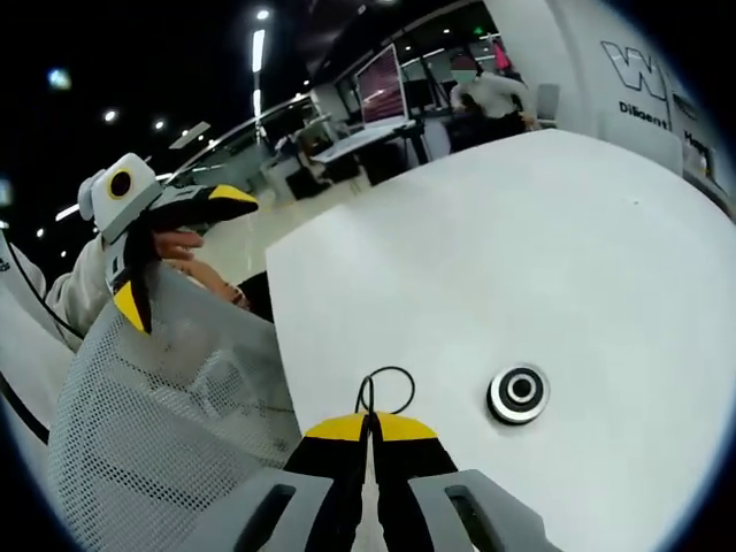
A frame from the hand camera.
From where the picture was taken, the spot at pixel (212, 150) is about three hundred sixty-one centimetres away.
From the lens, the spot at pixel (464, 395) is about fifteen centimetres away.
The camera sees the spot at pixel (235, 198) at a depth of seventeen centimetres.
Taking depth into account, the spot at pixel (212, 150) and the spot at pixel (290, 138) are two hundred thirty-one centimetres apart.
